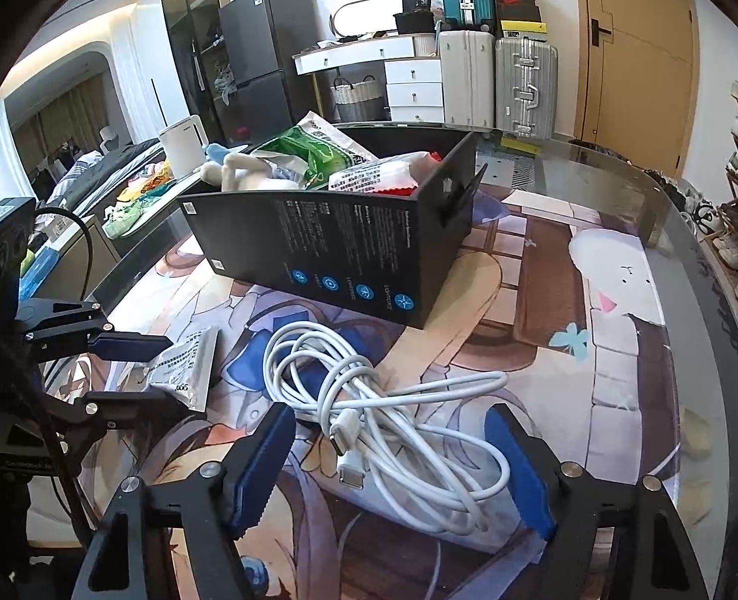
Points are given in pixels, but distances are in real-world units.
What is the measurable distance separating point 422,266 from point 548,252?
0.126 metres

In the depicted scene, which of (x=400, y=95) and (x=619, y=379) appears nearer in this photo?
(x=619, y=379)

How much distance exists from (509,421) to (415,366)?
0.065 meters

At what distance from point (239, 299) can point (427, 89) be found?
1.959 meters

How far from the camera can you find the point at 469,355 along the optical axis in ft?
0.488

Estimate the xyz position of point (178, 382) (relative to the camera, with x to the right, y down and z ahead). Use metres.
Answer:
(-0.110, 0.044, 0.146)

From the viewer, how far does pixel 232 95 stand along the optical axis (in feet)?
6.889

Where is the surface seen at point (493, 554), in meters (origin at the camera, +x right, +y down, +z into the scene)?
(0.047, 0.096, 0.079)

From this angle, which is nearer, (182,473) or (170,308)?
(182,473)

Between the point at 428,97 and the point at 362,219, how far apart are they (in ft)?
6.512

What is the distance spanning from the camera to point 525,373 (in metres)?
0.135

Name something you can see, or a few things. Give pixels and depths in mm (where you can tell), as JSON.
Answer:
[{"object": "black box", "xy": [345, 244], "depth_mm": 146}, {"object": "white cable", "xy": [375, 409]}]

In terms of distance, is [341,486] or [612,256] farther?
[612,256]

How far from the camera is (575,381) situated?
4.94 inches

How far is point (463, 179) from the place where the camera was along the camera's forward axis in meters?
0.171

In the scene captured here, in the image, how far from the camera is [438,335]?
16.1cm

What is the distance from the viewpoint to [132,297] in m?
0.250

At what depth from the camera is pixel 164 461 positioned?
0.414 feet
